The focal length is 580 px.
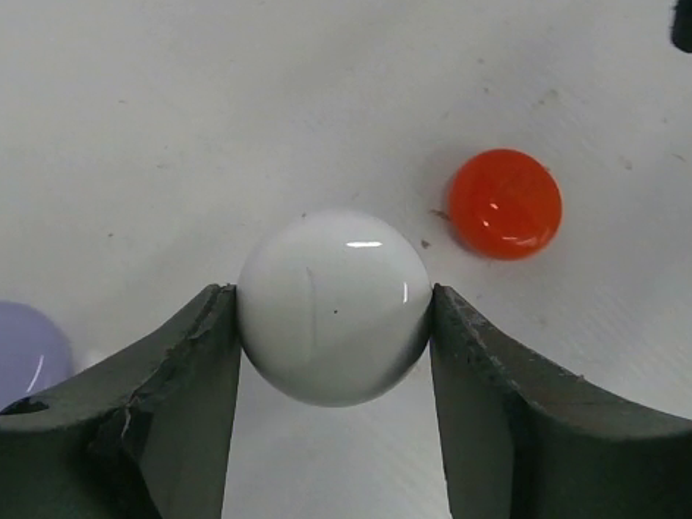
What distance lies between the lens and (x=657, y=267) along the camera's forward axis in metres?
0.265

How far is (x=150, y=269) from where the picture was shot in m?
0.229

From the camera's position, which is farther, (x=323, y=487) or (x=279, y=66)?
(x=279, y=66)

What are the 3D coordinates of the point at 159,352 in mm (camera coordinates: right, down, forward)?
(-32, 16, 98)

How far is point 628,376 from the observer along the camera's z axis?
0.819 ft

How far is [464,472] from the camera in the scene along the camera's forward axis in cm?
11.2

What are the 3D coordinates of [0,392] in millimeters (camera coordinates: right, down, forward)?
(-117, 45, 193)

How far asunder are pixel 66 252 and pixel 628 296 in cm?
24.0

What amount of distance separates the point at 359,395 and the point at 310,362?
1.4cm

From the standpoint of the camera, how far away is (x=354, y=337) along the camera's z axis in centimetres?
13.6

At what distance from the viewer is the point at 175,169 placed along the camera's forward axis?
24.1 centimetres

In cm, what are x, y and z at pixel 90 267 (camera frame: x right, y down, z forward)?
(-10.1, 0.3, 22.5)

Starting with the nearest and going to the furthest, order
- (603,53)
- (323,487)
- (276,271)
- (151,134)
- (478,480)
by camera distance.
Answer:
(478,480) → (276,271) → (323,487) → (151,134) → (603,53)

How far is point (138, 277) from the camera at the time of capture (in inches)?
8.95

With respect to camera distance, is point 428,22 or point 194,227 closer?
point 194,227

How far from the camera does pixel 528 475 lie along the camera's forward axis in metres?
0.073

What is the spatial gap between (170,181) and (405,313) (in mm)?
143

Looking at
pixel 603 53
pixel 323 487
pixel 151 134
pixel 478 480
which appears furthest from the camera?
pixel 603 53

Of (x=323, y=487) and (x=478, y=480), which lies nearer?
(x=478, y=480)

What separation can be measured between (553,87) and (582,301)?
107 mm

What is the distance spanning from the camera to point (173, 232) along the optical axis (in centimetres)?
23.4

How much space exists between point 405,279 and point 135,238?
0.137 meters

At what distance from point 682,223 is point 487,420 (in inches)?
9.09
